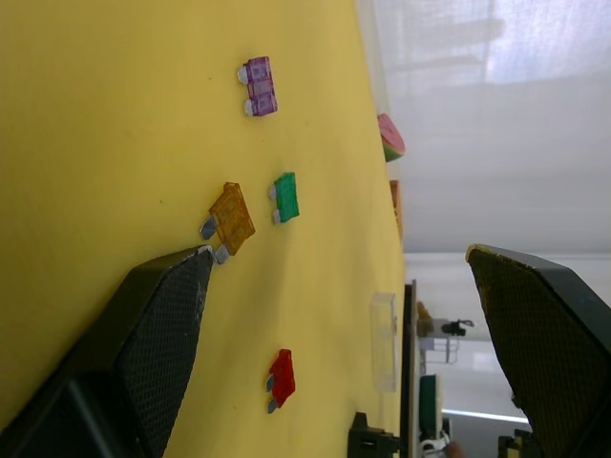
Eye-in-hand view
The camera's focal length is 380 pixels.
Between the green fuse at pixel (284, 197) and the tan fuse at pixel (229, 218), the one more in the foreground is the tan fuse.
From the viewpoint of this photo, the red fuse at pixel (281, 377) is 0.14 m away.
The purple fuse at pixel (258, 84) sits 0.13 m from the camera.
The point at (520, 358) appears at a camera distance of 0.07 m.
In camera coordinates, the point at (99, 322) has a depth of 0.06 m.
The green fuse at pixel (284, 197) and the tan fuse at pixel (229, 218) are 0.04 m apart.
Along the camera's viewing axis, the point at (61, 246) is 0.06 m out.
